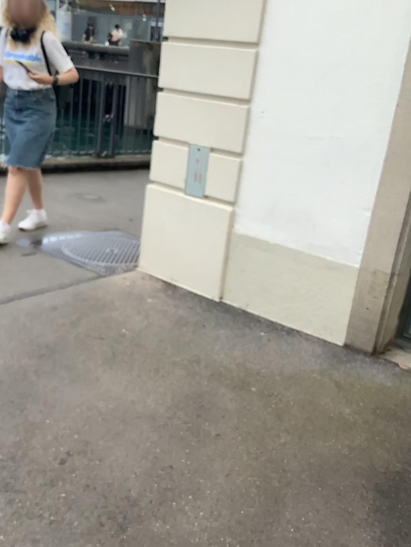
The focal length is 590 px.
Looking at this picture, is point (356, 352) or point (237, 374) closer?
point (237, 374)

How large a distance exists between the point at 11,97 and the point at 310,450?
9.84 ft

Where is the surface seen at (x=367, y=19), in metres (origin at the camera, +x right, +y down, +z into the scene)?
(0.72, -1.14, 2.64)

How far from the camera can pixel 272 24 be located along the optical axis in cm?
292

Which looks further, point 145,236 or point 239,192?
point 145,236

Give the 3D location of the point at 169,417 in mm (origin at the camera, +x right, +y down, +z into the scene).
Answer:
(-139, 554, 2254)

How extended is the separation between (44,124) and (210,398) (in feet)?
7.76

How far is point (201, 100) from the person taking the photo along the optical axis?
3259mm

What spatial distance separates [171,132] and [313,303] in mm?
1290

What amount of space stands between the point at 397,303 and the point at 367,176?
0.65 meters

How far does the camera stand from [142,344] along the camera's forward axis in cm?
278

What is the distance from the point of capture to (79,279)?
348cm

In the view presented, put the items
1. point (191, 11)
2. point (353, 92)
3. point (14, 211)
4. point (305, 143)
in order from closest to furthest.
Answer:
point (353, 92)
point (305, 143)
point (191, 11)
point (14, 211)

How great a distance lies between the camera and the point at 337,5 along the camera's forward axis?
2.71 meters

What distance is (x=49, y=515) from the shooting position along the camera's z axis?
1.74m

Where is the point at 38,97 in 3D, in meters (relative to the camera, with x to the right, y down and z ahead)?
(-1.10, -1.17, 3.87)

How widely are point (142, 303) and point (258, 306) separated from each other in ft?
2.13

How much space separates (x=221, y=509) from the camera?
1827 mm

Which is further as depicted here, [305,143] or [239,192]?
[239,192]

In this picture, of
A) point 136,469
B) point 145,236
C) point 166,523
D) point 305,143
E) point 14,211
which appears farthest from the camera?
point 14,211

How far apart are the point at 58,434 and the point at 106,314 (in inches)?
40.4

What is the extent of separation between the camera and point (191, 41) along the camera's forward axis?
3.24 m

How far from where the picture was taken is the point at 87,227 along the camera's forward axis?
4.58m
